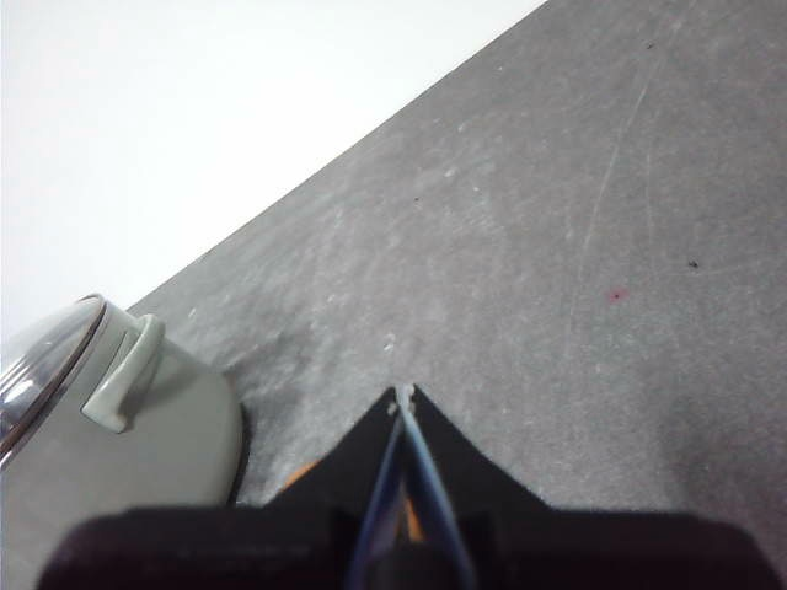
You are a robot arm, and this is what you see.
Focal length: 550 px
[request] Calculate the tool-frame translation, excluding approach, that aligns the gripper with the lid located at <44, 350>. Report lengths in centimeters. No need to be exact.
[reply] The gripper should go 28 cm to the left and 13 cm down.
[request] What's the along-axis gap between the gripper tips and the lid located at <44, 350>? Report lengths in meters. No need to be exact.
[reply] 0.27 m from the fingertips.
